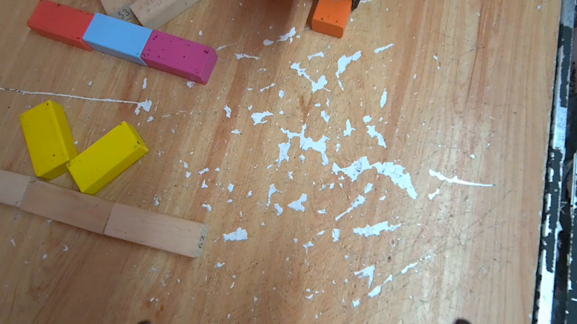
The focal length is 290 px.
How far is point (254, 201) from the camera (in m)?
0.242
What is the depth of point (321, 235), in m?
0.233
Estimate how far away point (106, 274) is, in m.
0.235
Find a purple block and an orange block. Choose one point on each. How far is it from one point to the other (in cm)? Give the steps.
Purple block: at (182, 57), depth ≈ 25.8 cm
Orange block: at (333, 12), depth ≈ 26.2 cm
Difference in the image plane ≈ 13.9 cm
Depth difference = 26.2 - 25.8 = 0.4 cm
Distance = √(difference in the image plane² + depth difference²) = √(13.9² + 0.4²) = 13.9 cm
